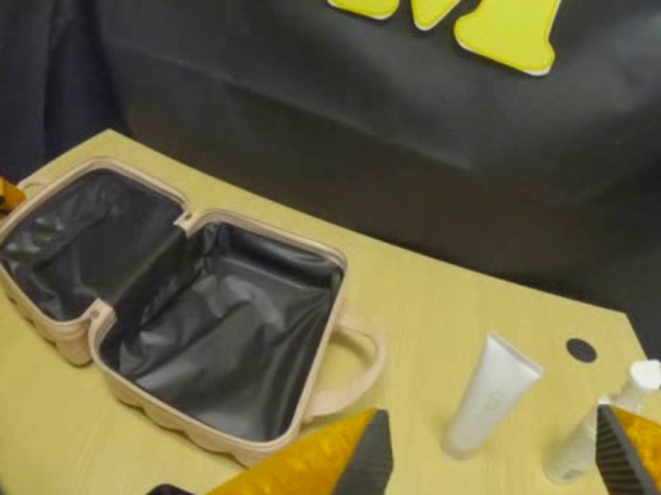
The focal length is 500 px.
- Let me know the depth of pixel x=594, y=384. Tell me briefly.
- Maybe 0.631 meters.
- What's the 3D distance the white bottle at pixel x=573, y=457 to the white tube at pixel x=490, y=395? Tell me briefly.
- About 0.143 meters, straight-line.
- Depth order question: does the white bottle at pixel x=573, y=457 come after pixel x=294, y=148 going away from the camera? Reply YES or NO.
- NO
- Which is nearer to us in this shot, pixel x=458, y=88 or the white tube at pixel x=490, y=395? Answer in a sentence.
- I'd say the white tube at pixel x=490, y=395.
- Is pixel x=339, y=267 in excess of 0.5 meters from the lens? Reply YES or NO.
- YES
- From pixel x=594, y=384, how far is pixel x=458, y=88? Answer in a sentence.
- It comes to 0.545 meters.
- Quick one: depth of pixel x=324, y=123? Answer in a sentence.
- Its depth is about 0.787 meters.
